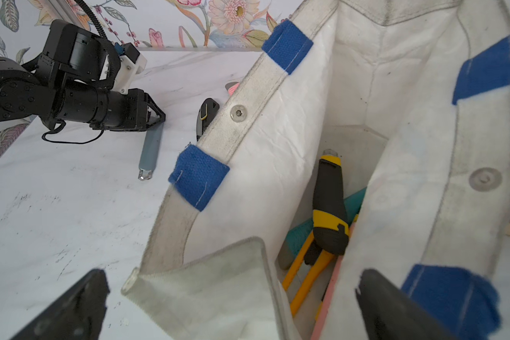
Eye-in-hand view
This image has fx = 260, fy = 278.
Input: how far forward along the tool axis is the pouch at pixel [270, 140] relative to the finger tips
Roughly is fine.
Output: 139 mm
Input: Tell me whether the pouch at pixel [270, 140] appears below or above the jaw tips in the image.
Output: above
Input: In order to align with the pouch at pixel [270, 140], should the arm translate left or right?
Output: right
